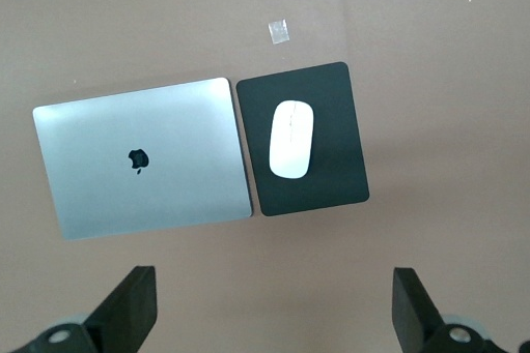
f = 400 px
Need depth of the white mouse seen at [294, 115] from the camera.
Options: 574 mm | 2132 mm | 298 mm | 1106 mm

574 mm

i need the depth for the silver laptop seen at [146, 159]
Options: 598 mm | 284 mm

598 mm

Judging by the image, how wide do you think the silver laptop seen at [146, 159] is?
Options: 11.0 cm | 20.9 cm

20.9 cm

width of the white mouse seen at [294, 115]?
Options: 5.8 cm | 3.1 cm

5.8 cm

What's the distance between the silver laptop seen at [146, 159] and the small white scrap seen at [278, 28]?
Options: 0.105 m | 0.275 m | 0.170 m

0.275 m

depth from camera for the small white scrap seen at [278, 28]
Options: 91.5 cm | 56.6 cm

56.6 cm

